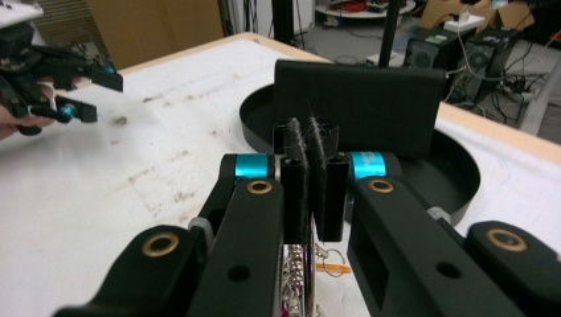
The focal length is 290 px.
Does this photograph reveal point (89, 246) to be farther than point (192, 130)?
No

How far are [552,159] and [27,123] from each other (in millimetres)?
629

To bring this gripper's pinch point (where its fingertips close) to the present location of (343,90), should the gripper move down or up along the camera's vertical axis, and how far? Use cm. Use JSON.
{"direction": "up", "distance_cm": 8.3}

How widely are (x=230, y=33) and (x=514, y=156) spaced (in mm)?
2014

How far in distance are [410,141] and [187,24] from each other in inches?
73.32

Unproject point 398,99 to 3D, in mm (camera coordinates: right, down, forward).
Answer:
(127, -63, 307)

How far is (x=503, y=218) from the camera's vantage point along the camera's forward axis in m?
0.26

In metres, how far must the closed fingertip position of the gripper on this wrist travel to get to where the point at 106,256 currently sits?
0.23

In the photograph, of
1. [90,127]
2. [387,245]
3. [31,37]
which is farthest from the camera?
[90,127]

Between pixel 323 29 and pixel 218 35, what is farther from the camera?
pixel 323 29

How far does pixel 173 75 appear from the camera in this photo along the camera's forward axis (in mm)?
548

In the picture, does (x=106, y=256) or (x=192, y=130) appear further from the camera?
(x=192, y=130)

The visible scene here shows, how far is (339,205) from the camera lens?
8.9cm

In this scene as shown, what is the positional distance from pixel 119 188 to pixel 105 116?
0.18 metres

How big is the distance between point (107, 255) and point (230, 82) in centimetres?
34.6

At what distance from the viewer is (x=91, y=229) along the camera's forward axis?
281mm

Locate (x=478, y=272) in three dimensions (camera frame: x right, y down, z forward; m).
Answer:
(0.034, 0.020, 0.049)

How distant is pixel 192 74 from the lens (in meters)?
0.55

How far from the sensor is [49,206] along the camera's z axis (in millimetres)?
308

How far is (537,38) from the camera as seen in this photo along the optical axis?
2178mm

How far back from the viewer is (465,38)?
4.878 feet

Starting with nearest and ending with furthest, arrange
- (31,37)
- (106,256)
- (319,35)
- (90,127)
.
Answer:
(106,256) < (31,37) < (90,127) < (319,35)

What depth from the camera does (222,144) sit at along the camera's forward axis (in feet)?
1.23

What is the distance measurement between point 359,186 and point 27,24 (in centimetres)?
42.3

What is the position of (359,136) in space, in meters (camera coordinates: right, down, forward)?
(0.092, -0.025, 0.336)

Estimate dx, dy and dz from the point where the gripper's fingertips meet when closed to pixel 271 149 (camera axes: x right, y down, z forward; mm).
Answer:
(-18, -15, 205)

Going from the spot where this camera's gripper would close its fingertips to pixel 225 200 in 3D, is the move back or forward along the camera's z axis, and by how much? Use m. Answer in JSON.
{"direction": "back", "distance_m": 0.030}
